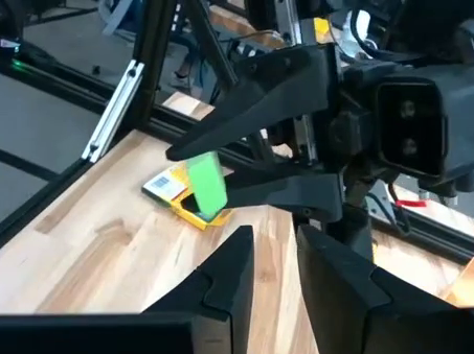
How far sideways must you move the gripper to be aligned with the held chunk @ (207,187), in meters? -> 0.027 m left
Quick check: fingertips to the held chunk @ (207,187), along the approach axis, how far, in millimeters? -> 31 mm
